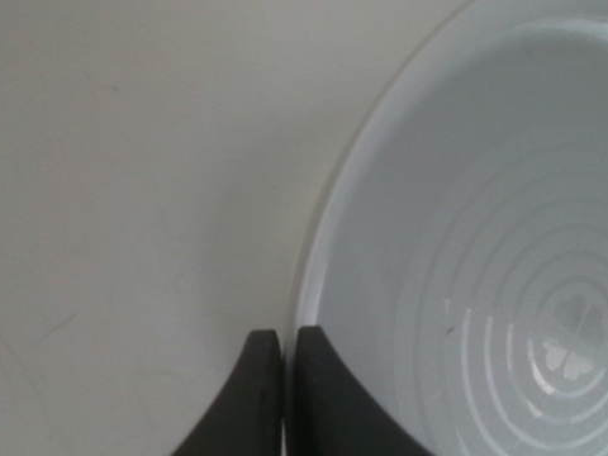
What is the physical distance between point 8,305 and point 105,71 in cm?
10.0

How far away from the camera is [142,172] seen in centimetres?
23.2

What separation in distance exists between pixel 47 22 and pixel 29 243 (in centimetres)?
9.0

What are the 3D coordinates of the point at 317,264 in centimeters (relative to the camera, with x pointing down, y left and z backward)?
(0.9, -0.3, -14.0)

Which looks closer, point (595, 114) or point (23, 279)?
point (595, 114)

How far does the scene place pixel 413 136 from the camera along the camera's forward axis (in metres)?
0.141

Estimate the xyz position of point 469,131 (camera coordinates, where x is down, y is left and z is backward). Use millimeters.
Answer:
(-24, -41, -146)

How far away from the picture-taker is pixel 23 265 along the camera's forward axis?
214 mm

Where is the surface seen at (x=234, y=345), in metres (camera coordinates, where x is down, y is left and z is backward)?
(0.049, 0.029, -0.238)

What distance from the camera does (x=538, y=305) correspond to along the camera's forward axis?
0.158 meters

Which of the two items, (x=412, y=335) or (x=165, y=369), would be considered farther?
(x=165, y=369)

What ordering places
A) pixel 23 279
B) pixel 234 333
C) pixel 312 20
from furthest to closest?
1. pixel 312 20
2. pixel 234 333
3. pixel 23 279

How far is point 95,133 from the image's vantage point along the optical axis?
0.749 feet

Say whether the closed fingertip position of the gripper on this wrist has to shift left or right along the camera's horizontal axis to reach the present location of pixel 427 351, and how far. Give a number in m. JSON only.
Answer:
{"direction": "right", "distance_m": 0.033}

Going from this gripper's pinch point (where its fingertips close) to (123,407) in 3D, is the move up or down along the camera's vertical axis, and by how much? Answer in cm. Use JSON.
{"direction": "down", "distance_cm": 4.0}

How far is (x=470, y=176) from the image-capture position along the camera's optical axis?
0.147 metres

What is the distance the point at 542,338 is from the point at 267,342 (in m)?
0.088

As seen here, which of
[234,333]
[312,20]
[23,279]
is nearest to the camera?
[23,279]

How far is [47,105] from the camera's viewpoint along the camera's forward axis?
22.4 cm

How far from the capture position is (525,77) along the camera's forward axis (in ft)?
0.487

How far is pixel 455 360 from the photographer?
5.91 inches

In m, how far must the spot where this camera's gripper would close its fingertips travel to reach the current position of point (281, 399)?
0.014

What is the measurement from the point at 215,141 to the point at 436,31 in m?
0.131

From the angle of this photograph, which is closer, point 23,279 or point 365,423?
point 365,423

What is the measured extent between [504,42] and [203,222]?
0.138 metres

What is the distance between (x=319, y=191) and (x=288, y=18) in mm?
81

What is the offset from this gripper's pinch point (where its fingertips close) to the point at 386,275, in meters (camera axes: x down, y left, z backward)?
(-0.018, -0.022, -0.023)
